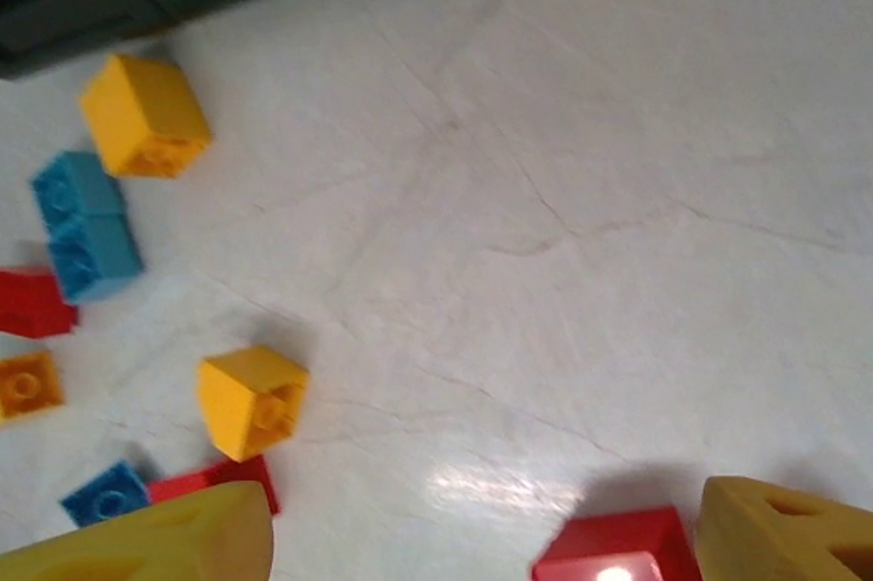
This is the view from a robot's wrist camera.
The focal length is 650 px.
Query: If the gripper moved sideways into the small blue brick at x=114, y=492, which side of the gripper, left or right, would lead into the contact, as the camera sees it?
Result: left
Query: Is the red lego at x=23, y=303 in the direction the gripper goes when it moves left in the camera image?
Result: yes
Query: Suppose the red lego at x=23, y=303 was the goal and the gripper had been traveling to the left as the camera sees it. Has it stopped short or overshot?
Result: stopped short
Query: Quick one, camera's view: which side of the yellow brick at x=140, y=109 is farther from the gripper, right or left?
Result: left
